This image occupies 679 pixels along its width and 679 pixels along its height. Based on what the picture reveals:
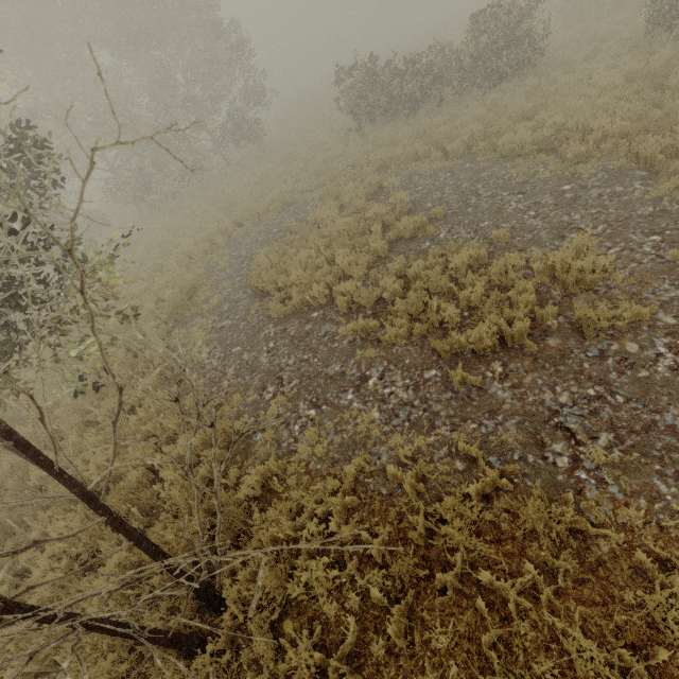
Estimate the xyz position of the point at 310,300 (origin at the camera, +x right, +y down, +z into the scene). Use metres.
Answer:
(-0.73, -0.97, 8.51)

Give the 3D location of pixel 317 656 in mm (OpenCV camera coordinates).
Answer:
(-216, 3146, 3373)

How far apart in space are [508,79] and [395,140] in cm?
713

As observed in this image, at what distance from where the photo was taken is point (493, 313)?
575 centimetres

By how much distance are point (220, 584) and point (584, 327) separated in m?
6.17

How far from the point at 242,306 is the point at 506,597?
29.3 ft

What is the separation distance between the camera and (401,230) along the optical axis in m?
9.52

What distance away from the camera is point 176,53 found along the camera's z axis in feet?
80.6

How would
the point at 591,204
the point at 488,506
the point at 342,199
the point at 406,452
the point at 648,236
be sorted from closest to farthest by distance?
the point at 488,506, the point at 406,452, the point at 648,236, the point at 591,204, the point at 342,199

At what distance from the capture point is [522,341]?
564cm

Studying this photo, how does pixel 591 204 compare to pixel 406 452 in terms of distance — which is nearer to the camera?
pixel 406 452

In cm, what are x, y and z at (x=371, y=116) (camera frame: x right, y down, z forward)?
(192, -1328, 2019)

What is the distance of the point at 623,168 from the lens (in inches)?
325

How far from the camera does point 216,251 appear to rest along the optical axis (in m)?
14.7

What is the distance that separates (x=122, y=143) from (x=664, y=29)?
66.2 feet

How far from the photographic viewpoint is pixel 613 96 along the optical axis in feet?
34.1

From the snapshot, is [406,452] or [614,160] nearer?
[406,452]

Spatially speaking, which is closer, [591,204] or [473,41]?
[591,204]

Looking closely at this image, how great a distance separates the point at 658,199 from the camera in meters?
6.97

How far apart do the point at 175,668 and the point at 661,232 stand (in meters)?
10.0

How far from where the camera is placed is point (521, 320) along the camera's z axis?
535 centimetres

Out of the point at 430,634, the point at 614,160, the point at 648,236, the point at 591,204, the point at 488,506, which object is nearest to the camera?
the point at 430,634

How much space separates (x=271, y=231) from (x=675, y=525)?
13.8m
